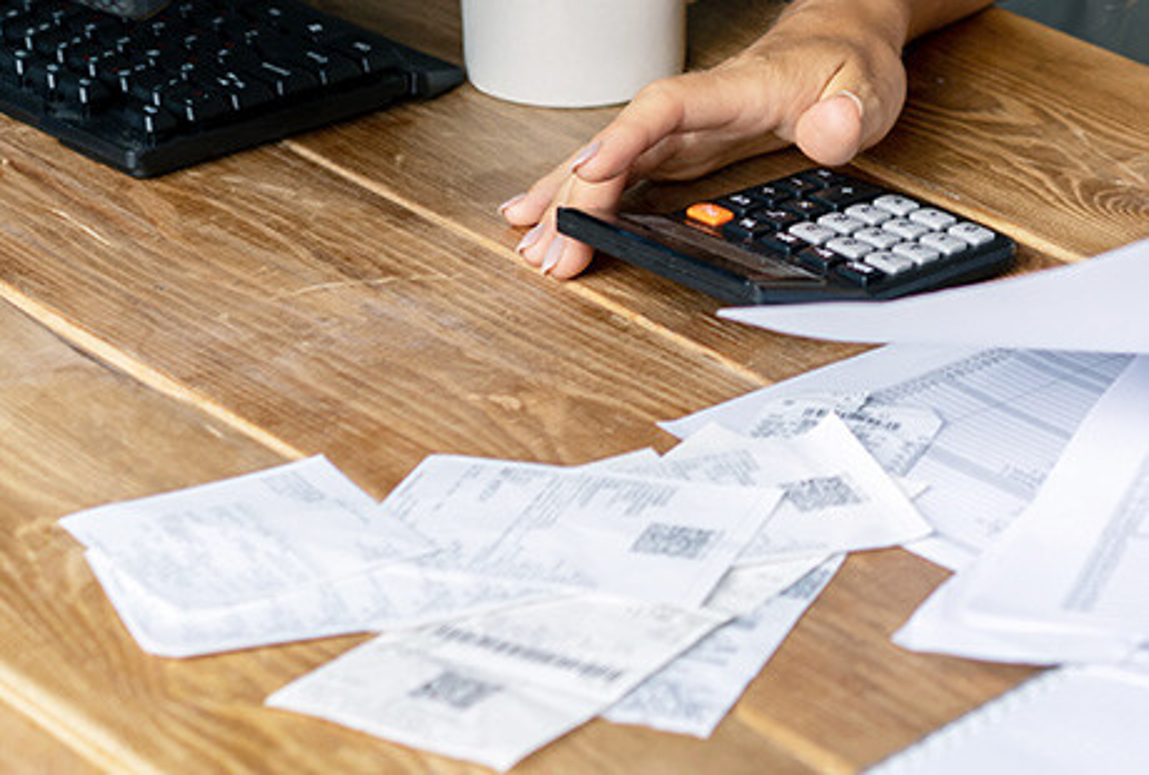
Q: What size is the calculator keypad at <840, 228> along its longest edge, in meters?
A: Somewhere around 0.105 m.
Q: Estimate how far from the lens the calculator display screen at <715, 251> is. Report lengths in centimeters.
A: It's 80.8 cm away.
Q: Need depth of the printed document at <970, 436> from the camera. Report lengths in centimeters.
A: Close to 73.8 cm.
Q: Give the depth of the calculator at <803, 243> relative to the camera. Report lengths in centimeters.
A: 81.2 cm or so.
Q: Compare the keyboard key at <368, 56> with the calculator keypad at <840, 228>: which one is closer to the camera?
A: The calculator keypad.
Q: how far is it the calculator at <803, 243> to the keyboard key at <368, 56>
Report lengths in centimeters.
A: Straight line: 22.3 cm.
